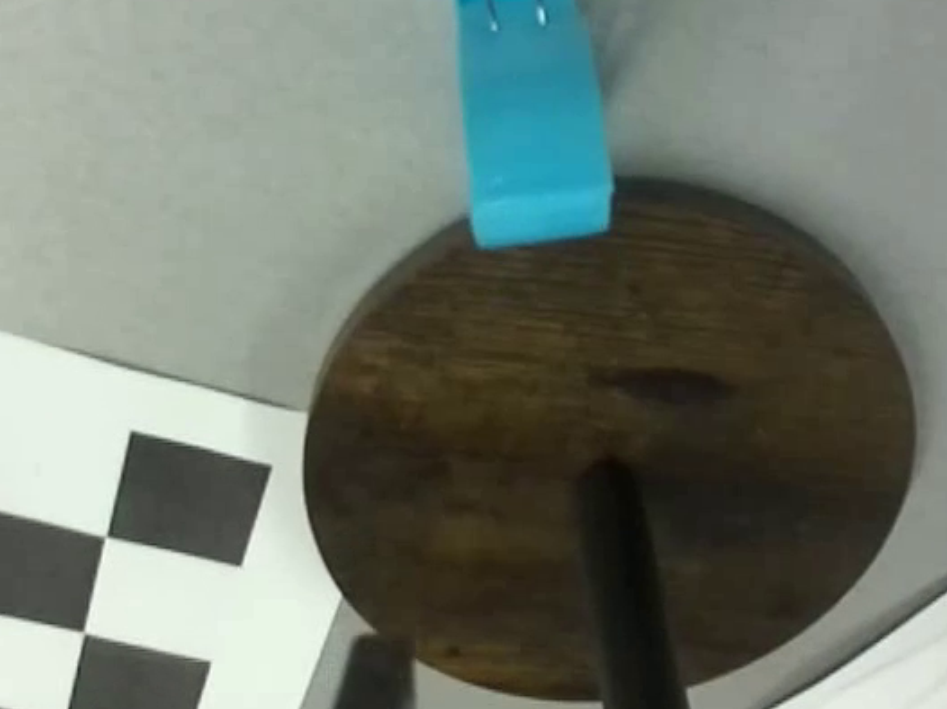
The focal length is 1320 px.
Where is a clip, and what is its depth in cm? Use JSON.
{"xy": [530, 71], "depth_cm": 22.9}
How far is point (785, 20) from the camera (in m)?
0.304
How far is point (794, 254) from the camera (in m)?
0.325
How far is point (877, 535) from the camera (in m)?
0.378
